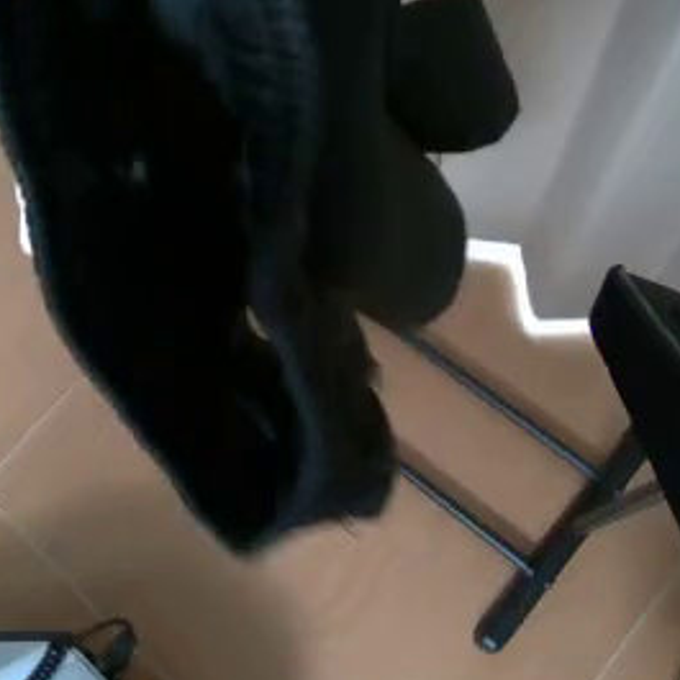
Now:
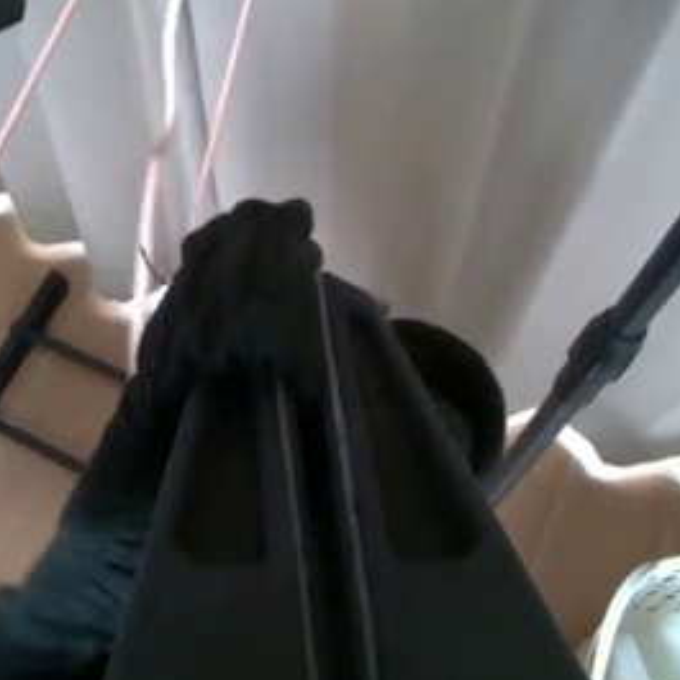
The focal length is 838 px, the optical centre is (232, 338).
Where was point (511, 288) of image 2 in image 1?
out of view
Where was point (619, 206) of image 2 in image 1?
out of view
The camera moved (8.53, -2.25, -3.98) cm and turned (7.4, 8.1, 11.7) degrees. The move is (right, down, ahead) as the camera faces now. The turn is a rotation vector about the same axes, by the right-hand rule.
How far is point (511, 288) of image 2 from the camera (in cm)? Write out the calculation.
Match in image 1: out of view, so can't triangulate
Depth by eye ≈ 98.9 cm
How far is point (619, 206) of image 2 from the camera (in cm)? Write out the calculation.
Match in image 1: out of view, so can't triangulate
Depth by eye ≈ 78.8 cm
